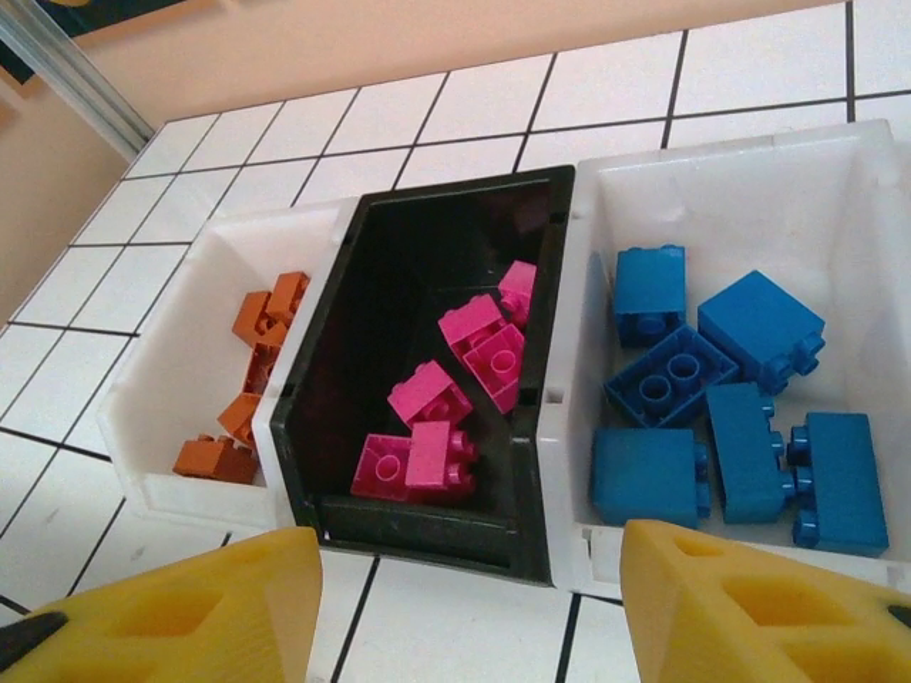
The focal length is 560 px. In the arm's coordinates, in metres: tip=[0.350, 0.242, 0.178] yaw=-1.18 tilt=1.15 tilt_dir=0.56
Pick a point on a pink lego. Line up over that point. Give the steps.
Pink lego: pixel (429, 397)
Spot straight below the gripper: (621, 680)
Offset right in the picture ~ -0.065 m
Offset up in the picture ~ 0.122 m
Picture right, in the arm's axes = (cos(yaw), sin(yaw)) = (cos(-1.18), sin(-1.18)) = (0.381, -0.925)
Picture up, in the arm's axes = (-sin(yaw), cos(yaw)) = (0.925, 0.381)
Move = offset right * picture right + offset up * picture up = -0.065 * (0.381, -0.925) + 0.122 * (0.925, 0.381) = (0.088, 0.107) m
Goal = tip + move = (0.350, 0.242) + (0.088, 0.107) = (0.438, 0.349) m
Length of the move = sqrt(0.088**2 + 0.107**2) = 0.139 m
Lined up already (within 0.02 m)? 0.139 >= 0.02, so no
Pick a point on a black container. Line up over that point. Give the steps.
Black container: pixel (422, 249)
Spot straight below the gripper: (621, 680)
Offset right in the picture ~ -0.063 m
Offset up in the picture ~ 0.211 m
Picture right, in the arm's axes = (cos(yaw), sin(yaw)) = (cos(-1.18), sin(-1.18)) = (0.381, -0.925)
Picture up, in the arm's axes = (-sin(yaw), cos(yaw)) = (0.925, 0.381)
Move = offset right * picture right + offset up * picture up = -0.063 * (0.381, -0.925) + 0.211 * (0.925, 0.381) = (0.171, 0.139) m
Goal = tip + move = (0.350, 0.242) + (0.171, 0.139) = (0.521, 0.381) m
Length of the move = sqrt(0.171**2 + 0.139**2) = 0.220 m
Lined up already (within 0.02 m)? 0.220 >= 0.02, so no
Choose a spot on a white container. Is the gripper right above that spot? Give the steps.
White container: pixel (185, 370)
Spot straight below the gripper: (621, 680)
Offset right in the picture ~ -0.223 m
Offset up in the picture ~ 0.171 m
Picture right, in the arm's axes = (cos(yaw), sin(yaw)) = (cos(-1.18), sin(-1.18)) = (0.381, -0.925)
Picture up, in the arm's axes = (-sin(yaw), cos(yaw)) = (0.925, 0.381)
Move = offset right * picture right + offset up * picture up = -0.223 * (0.381, -0.925) + 0.171 * (0.925, 0.381) = (0.073, 0.271) m
Goal = tip + move = (0.350, 0.242) + (0.073, 0.271) = (0.423, 0.513) m
Length of the move = sqrt(0.073**2 + 0.271**2) = 0.281 m
Lined up (within 0.02 m)? 0.281 >= 0.02, so no
